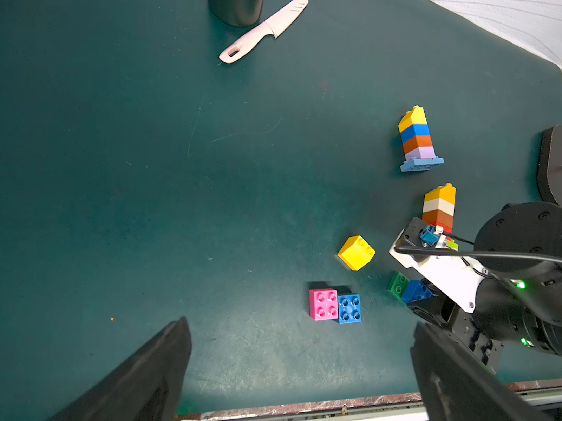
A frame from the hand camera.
Query: How far should the end effector advance along its axis to be level with the green brick at (398, 285)?
A) 77 cm
B) 9 cm
C) 19 cm
D) 38 cm
Result: C
Query: gripper pushed 7 cm where it points... still short of the blue brick at (348, 301)?
A) Yes
B) No
Result: A
Query: Tell me how much farther the gripper must advance to line up with the pink brick at (322, 297).
A) 4 cm
B) 8 cm
C) 2 cm
D) 15 cm
Result: D
Query: can u tell if the pink brick at (322, 297) is left or right of gripper
A) right
B) left
Result: A
Query: If we only count the gripper's forward direction, how far is the yellow brick at (355, 253) from the fingertips?
A) 19 cm
B) 37 cm
C) 5 cm
D) 9 cm
Result: A
